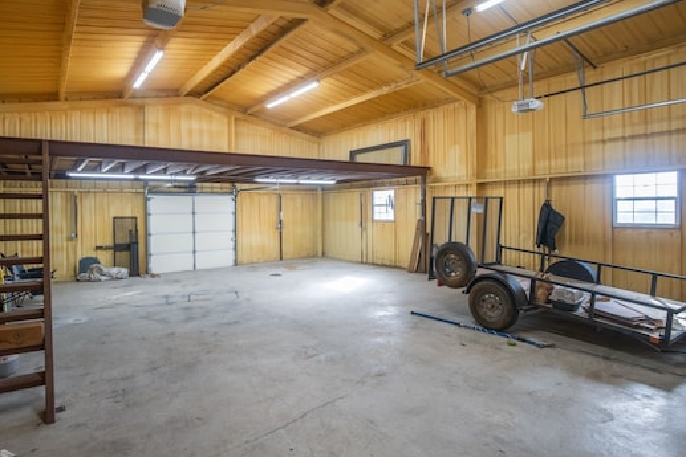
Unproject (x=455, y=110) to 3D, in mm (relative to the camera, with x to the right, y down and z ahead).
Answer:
(3181, -3394, 10825)

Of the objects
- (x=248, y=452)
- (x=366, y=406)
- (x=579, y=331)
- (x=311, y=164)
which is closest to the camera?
(x=248, y=452)

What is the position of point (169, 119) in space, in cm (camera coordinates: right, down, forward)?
(-589, -368, 1207)

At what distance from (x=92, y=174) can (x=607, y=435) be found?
10.9 meters

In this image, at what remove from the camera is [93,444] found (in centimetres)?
311

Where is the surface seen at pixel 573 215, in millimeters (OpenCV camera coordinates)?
(5087, -316, 8711)

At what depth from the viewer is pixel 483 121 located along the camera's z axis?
10.4 m

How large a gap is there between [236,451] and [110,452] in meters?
1.04

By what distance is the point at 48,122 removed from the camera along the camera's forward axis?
1007 centimetres

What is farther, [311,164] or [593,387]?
[311,164]

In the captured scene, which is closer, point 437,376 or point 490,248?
point 437,376

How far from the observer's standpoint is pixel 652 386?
14.7 feet

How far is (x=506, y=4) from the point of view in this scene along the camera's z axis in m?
6.85

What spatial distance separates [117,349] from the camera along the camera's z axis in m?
5.27

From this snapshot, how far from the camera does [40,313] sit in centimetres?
359

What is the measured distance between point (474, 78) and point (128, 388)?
10.0 metres

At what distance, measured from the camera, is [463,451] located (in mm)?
3196

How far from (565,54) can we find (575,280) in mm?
5135

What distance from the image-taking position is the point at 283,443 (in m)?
3.22

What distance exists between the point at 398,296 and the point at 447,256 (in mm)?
2211

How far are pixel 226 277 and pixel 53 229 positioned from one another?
5.28m

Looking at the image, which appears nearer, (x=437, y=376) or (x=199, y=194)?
(x=437, y=376)

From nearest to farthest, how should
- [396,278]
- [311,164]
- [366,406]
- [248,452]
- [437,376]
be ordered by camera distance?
1. [248,452]
2. [366,406]
3. [437,376]
4. [311,164]
5. [396,278]
